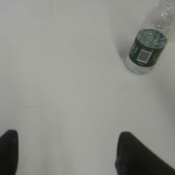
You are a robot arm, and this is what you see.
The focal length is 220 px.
Q: Is point column 128, row 1 or is point column 172, row 17 the farther one from the camera? Tell me briefly.
A: Looks like point column 128, row 1.
Q: Depth comparison between point column 22, row 51 and the bottle near column 148, row 42: which is farther? Tell me briefly.
A: Point column 22, row 51 is farther.
Q: How far is point column 98, row 53 from me, looking through this camera, in inches? Tell me briefly.
A: Estimated at 19.9 inches.
Q: Estimate the camera's range to point column 8, row 20. Use inches. Tell me briefly.
A: 21.3 inches.
